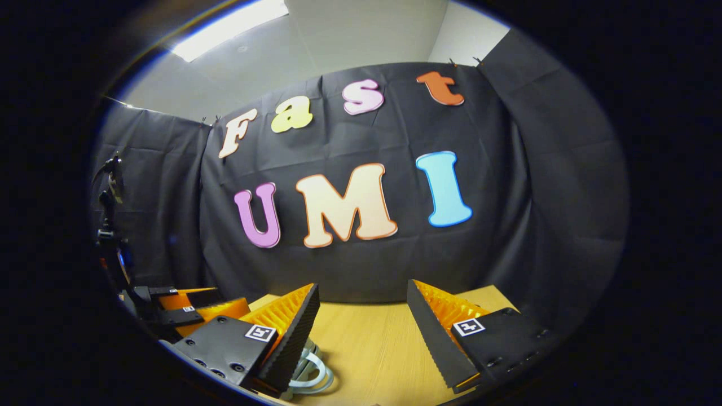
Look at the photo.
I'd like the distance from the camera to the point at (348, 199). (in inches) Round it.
29 inches
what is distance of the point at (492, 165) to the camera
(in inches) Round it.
24 inches
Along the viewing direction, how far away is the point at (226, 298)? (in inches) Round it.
32 inches
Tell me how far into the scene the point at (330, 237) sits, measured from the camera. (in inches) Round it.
28 inches
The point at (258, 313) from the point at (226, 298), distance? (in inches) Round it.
50 inches
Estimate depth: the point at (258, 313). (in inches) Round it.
3 inches
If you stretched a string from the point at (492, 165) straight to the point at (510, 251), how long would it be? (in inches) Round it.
18 inches
